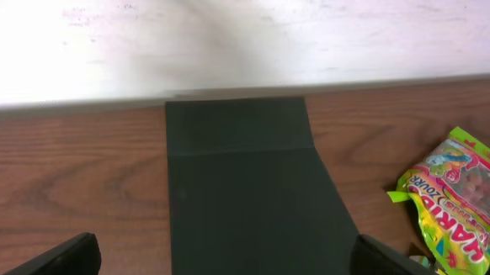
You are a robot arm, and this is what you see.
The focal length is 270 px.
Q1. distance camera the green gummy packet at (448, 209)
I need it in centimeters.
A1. 33.7 cm

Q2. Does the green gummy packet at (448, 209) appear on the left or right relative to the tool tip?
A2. Right

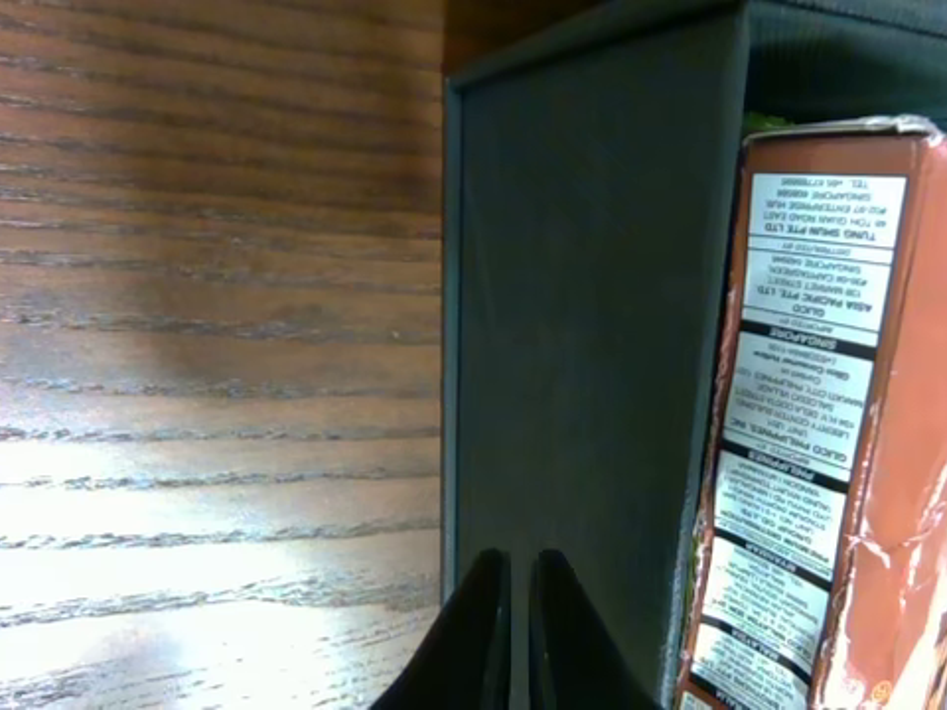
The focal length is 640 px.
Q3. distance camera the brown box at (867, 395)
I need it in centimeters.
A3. 7.5 cm

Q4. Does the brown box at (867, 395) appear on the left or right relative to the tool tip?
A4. Right

